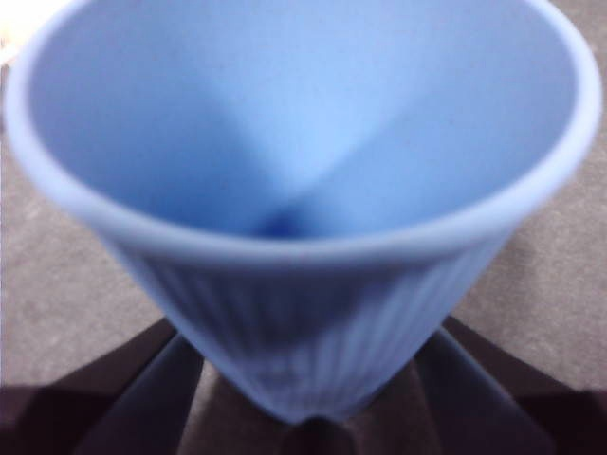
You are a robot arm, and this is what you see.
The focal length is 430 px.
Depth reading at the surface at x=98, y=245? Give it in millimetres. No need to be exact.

167

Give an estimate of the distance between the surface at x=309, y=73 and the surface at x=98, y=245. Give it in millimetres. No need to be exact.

115

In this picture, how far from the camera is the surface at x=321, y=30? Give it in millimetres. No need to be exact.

92

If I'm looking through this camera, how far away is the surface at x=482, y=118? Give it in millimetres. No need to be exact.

77

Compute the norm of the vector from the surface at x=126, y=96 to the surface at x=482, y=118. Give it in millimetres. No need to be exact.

64

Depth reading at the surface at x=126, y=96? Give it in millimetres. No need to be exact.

77

